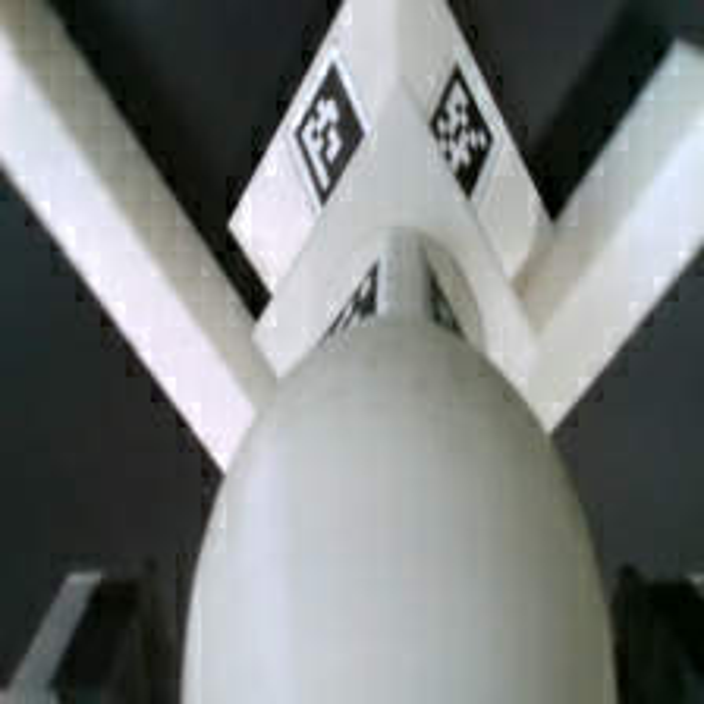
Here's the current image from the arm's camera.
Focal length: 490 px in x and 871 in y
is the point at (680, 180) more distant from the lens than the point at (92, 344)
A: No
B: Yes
A
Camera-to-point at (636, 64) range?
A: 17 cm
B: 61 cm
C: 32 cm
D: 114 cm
A
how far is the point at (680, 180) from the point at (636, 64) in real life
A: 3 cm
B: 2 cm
A
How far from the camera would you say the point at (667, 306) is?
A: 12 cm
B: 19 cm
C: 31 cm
B
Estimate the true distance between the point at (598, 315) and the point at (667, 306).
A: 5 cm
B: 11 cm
A
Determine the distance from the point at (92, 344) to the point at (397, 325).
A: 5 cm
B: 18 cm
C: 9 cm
B
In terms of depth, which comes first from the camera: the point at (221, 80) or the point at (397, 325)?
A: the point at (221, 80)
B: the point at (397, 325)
B
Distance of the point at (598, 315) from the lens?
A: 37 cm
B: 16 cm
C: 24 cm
B
